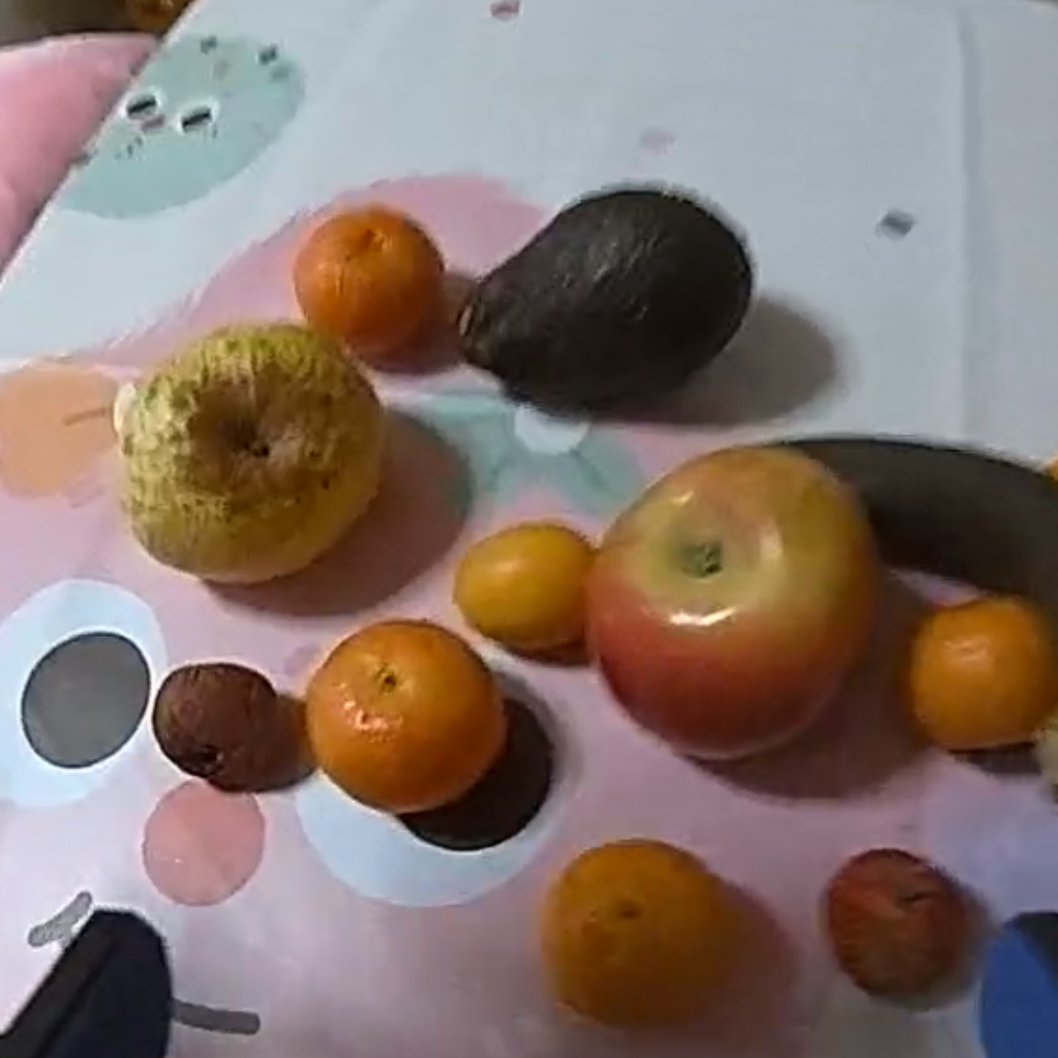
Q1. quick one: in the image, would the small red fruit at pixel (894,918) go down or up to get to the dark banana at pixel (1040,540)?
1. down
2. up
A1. 2

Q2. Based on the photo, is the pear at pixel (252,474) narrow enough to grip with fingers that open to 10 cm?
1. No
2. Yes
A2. 2

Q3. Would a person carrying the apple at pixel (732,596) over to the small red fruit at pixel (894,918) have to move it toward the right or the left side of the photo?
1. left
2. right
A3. 2

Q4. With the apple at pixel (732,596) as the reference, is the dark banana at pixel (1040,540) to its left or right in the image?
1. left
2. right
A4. 2

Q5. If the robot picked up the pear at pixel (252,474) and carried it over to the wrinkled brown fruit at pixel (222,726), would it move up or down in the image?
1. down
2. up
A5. 1

